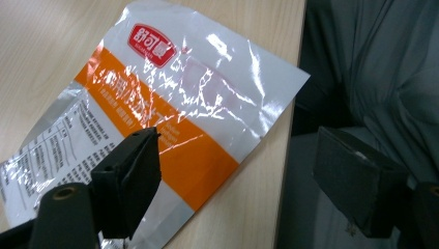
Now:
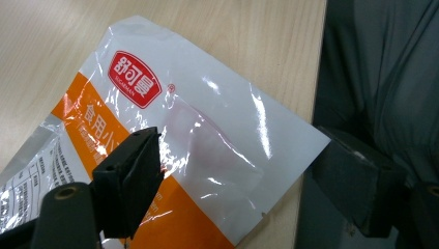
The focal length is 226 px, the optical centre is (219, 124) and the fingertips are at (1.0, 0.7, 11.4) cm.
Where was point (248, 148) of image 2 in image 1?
[248, 90]
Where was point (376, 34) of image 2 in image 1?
[349, 17]
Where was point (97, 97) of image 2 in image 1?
[118, 62]
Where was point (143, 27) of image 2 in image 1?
[156, 5]
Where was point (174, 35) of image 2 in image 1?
[185, 9]
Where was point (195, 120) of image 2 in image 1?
[204, 73]
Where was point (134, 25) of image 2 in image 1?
[148, 4]
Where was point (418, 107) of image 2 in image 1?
[381, 73]
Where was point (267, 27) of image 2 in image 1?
[260, 7]
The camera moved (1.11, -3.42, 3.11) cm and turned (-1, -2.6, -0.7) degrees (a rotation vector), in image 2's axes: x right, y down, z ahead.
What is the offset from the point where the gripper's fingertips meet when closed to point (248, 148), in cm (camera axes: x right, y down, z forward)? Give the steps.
In image 1: (248, 90)
Lens distortion: small
Corrected for the turn = (248, 90) rotated by (1, 2.6, 0.7) degrees = (259, 86)
Parallax in y = 86 - 148 = -62 px
Pixels from centre = 86 - 124 = -38 px
Depth = (focal length × move down - pixels from centre × move ahead) / parallax = (226 × (-3.42) - (-38) × 3.11) / (-62) = (-772.92 - (-118.18)) / (-62) = -654.74 / (-62) = 10.6 cm
Right of the camera = (x - centre x) × depth / focal length = (248 - 219) × 10.6 / 226 = 1.4 cm
Down from the camera = (y - centre y) × depth / focal length = (148 - 124) × 10.6 / 226 = 1.1 cm
Offset = (right, down, depth) - fingertips = (1.4, 1.1, 10.6) - (1.0, 0.7, 11.4) = (0.4, 0.4, -0.8) cm
Between the fingers? yes
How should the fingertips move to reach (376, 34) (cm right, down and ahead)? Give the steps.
In image 1: (349, 17)
Lens distortion: small
Corrected for the turn = (349, 17) rotated by (1, 2.6, 0.7) degrees = (366, 11)
Parallax in y = 11 - 34 = -23 px
Pixels from centre = 11 - 124 = -113 px
Depth = (focal length × move down - pixels from centre × move ahead) / parallax = (226 × (-3.42) - (-113) × 3.11) / (-23) = (-772.92 - (-351.43)) / (-23) = -421.49 / (-23) = 18.3 cm
Right of the camera ≈ 12.9 cm
Down from the camera ≈ -7.4 cm
Offset = (right, down, depth) - fingertips = (12.9, -7.4, 18.3) - (1.0, 0.7, 11.4) = (11.9, -8.1, 6.9) cm
Between the fingers? no
